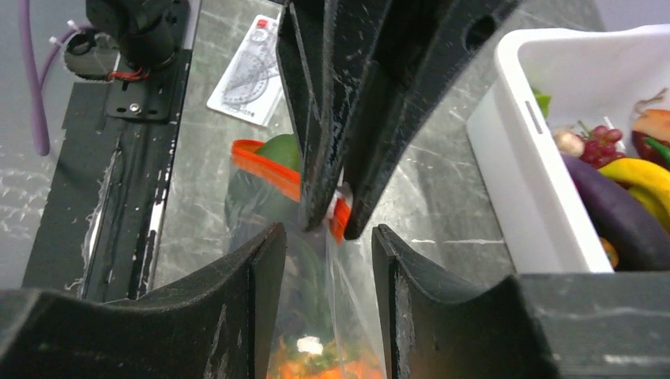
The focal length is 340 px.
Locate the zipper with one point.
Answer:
(265, 164)

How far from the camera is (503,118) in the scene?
0.390 metres

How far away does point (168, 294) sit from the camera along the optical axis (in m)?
0.078

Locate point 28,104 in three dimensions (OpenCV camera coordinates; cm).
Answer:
(-36.6, -9.8, 39.7)

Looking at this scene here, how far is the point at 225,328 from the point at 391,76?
0.260ft

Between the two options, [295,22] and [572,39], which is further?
[572,39]

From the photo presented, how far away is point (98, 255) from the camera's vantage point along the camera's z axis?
0.353m

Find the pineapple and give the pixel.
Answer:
(315, 367)

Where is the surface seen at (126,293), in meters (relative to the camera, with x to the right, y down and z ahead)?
(-0.220, 0.108, 0.347)

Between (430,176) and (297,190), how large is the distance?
1.065 ft

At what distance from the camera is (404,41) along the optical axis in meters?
0.096

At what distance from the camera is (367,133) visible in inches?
4.23

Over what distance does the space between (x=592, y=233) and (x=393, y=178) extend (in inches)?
8.65

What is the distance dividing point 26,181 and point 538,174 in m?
0.539

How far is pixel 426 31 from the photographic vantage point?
91mm

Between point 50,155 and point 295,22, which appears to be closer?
point 295,22

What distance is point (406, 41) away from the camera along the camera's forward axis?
9.5 centimetres

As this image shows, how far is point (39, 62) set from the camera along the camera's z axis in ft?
1.364

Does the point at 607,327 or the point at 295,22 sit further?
the point at 295,22
